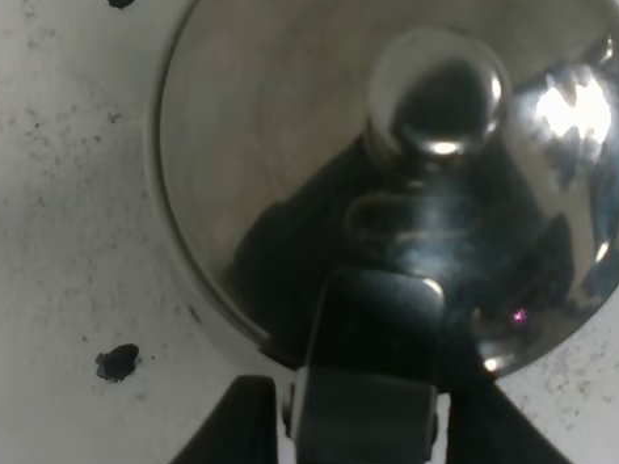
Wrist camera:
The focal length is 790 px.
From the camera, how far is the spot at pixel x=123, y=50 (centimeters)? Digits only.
23.4
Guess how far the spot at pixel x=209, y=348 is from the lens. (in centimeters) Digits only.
22.6
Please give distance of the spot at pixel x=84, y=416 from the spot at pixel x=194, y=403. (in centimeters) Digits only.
3.1
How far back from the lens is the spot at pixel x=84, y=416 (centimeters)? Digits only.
22.8
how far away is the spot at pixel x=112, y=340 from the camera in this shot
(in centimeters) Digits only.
22.9
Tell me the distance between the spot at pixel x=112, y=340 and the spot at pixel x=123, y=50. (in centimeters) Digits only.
8.3
